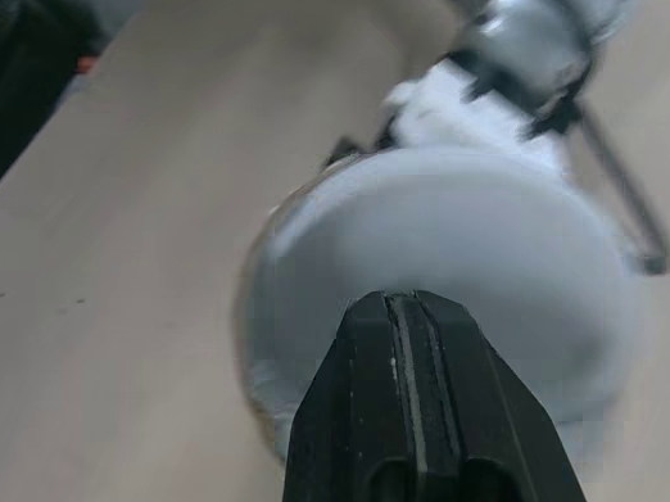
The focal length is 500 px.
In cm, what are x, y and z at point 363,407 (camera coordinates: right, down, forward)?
(0.4, 1.9, 6.2)

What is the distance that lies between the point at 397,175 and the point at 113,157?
0.621ft

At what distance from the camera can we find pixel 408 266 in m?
0.098

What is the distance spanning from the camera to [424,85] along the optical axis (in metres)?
0.146

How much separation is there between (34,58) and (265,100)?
0.606 feet

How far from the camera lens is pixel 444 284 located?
0.100 meters

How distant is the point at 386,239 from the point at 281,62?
0.185m

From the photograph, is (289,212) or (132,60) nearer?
(289,212)

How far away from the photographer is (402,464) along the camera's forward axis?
56 mm

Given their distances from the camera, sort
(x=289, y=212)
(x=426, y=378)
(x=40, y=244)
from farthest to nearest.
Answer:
(x=40, y=244), (x=289, y=212), (x=426, y=378)

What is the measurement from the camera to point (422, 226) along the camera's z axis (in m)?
0.093

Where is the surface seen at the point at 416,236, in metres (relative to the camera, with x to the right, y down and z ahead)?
(0.015, -0.003, 0.094)

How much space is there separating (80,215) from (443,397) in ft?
0.699

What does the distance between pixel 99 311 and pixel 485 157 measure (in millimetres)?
194

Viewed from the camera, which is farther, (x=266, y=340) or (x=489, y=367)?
(x=266, y=340)

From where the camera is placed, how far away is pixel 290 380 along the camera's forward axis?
0.095 meters

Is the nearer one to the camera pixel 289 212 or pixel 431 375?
pixel 431 375

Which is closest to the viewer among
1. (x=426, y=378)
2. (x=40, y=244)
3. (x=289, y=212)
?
(x=426, y=378)

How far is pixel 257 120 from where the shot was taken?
245 millimetres

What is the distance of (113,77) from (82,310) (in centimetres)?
10.9

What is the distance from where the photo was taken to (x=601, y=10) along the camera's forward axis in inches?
7.09

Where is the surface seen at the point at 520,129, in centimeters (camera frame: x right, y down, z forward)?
(5.7, -3.7, 15.2)

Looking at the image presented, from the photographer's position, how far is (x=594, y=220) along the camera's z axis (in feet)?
0.302
